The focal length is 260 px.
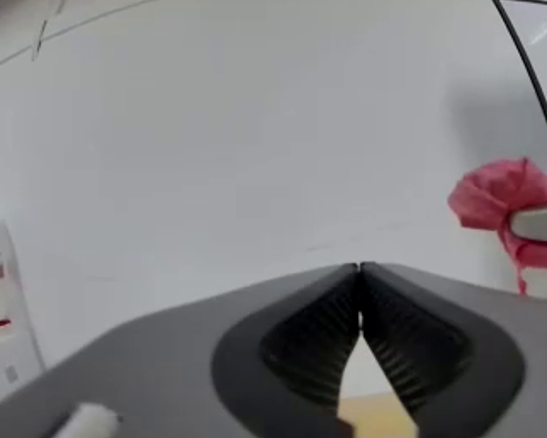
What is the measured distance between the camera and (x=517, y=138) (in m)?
0.667

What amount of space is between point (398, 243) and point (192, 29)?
3.655 ft

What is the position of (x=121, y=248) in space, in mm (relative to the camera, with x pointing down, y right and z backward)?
(120, -521, -896)

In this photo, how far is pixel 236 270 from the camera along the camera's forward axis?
2.738ft

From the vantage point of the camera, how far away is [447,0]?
69.0 cm

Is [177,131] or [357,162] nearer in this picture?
[357,162]

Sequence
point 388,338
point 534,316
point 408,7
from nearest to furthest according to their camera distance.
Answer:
point 534,316
point 388,338
point 408,7

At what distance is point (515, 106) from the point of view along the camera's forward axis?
662mm

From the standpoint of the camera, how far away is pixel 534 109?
25.33 inches

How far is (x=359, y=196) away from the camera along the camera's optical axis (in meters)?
0.774

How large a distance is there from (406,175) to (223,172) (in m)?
0.600

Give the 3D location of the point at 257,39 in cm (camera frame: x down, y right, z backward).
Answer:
(-65.7, -9.6, -82.2)

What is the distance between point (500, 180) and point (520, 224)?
0.151 feet

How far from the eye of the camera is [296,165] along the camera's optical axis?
2.638 feet

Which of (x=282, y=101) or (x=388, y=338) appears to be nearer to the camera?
(x=388, y=338)

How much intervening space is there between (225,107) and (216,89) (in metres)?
0.084

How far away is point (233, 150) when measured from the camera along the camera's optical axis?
83.4 cm

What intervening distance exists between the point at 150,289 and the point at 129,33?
1.016 metres

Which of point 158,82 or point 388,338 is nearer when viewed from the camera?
point 388,338

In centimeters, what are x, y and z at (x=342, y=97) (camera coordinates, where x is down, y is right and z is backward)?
(-41.0, 22.3, -77.8)

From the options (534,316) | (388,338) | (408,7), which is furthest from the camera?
(408,7)

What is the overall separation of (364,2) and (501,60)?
68.7 cm

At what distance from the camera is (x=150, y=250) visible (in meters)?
0.879
